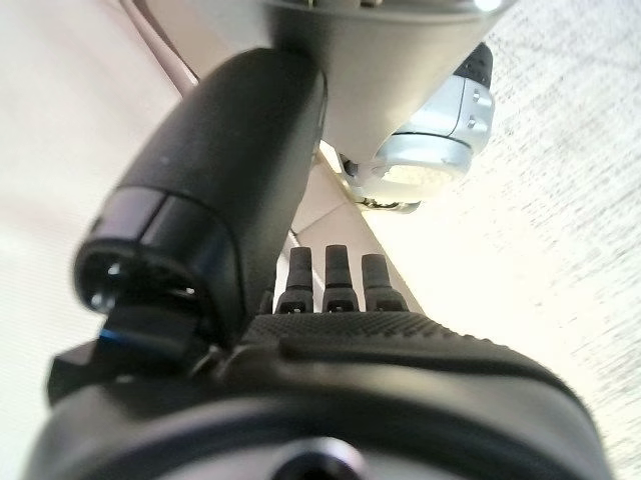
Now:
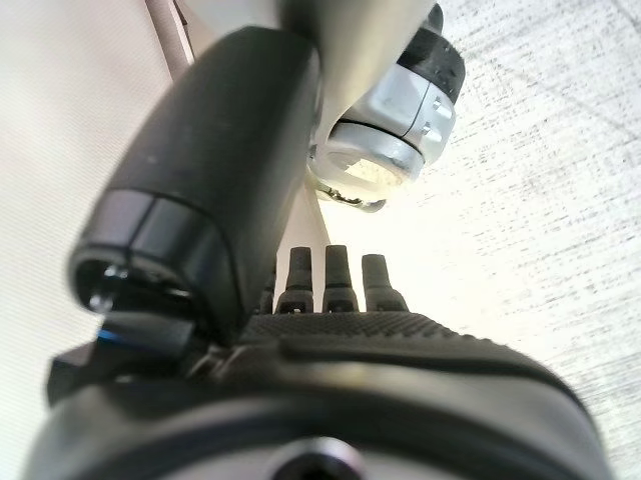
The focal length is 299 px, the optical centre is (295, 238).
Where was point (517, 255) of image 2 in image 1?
[573, 217]
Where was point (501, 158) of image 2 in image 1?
[528, 126]
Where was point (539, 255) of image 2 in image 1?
[596, 211]
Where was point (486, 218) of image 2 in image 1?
[530, 188]
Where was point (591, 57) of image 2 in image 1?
[588, 7]
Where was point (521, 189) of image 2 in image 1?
[557, 150]
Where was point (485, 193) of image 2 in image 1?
[521, 164]
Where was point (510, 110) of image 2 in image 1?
[523, 78]
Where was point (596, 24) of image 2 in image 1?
out of view
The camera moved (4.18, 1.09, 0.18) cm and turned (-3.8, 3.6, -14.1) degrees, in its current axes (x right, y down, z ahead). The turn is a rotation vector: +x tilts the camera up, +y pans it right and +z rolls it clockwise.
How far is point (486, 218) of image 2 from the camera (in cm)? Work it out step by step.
In image 1: (530, 188)
Lens distortion: small
Corrected for the turn = (530, 188) rotated by (3.8, -3.6, 14.1) degrees = (510, 225)
Shift in x = 510 - 486 = 24 px
Pixels from centre = 510 - 295 = 215 px
Depth = (focal length · move right - pixels from centre · move ahead) / shift = (299 · 4.18 - 215 · 0.18) / 24 = (1249.82 - 38.7) / 24 = 1211.12 / 24 = 50.5 cm
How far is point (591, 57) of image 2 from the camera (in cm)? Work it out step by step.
In image 1: (588, 7)
Lens distortion: too large to triangulate
Depth by eye ≈ 43.9 cm
